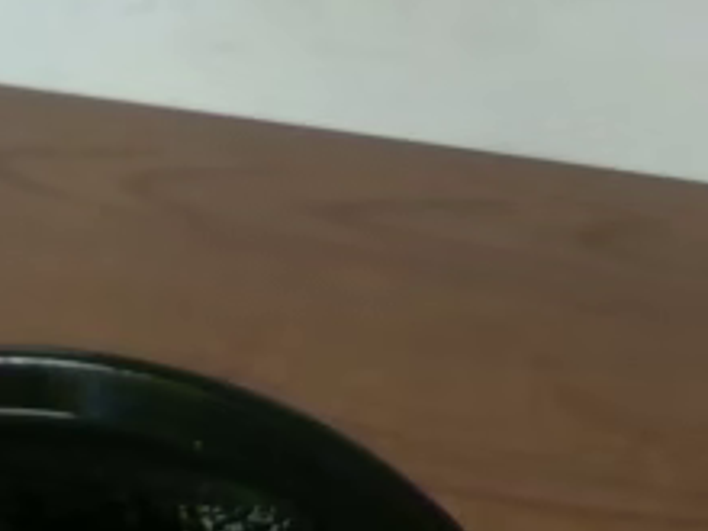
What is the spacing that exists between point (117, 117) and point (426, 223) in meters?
0.210

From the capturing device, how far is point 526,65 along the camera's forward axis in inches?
22.80

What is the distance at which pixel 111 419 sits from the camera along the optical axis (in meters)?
0.363

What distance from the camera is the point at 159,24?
0.615 metres

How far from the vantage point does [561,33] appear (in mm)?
566

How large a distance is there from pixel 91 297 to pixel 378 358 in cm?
12.7

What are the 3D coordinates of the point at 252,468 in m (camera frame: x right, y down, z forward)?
(-0.033, 0.067, 0.348)

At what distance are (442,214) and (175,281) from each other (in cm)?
14.7

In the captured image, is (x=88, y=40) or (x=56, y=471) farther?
(x=88, y=40)

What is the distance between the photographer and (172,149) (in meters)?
0.586

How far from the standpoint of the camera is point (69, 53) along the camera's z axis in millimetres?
636

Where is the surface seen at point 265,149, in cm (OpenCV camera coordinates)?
(-4.9, -6.5, 59.3)

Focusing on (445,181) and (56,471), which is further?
(445,181)

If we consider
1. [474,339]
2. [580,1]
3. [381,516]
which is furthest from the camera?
[580,1]

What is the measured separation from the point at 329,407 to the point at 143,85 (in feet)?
1.029

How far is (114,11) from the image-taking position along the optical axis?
2.026ft

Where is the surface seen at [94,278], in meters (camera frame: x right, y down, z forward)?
(-0.113, 0.006, 0.464)

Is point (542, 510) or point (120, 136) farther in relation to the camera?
point (120, 136)

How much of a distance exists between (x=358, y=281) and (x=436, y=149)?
157 mm

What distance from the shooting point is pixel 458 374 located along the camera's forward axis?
1.369ft

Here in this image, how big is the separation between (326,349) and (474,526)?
4.42 inches

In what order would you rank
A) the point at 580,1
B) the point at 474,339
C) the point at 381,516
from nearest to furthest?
the point at 381,516, the point at 474,339, the point at 580,1

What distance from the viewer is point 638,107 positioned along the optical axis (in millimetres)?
576
